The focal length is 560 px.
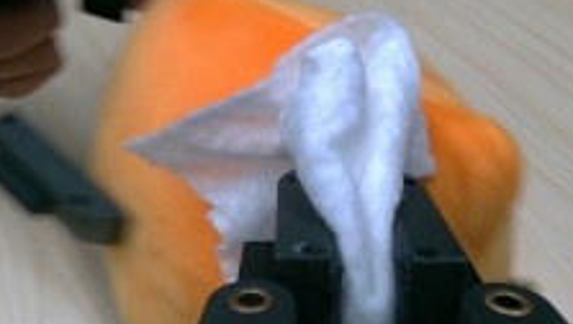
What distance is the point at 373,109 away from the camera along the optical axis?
0.319 ft

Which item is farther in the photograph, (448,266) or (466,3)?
(466,3)

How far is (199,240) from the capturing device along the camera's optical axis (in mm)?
116

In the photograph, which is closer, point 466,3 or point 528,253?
point 528,253

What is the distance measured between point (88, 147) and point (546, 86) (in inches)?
9.78

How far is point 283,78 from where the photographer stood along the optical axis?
104mm

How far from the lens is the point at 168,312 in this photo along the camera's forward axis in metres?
0.12

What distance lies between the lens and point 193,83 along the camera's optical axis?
0.12m

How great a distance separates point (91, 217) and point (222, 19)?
0.188 ft

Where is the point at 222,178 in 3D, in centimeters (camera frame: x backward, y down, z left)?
(-11.0, 0.3, 1.3)

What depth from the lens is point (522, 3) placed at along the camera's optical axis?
36.1cm

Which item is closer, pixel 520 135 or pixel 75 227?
pixel 75 227

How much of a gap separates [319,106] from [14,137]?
8.7 cm

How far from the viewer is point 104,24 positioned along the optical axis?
1.185ft

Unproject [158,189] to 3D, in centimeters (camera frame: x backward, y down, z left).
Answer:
(-12.7, 0.6, 2.9)

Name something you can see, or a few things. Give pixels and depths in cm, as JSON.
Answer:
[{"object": "toy", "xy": [147, 219], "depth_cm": 13.0}, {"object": "white wipe", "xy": [361, 119], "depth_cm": 9.4}]

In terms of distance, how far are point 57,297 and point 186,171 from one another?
15.0cm

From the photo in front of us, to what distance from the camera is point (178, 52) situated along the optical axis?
0.13m
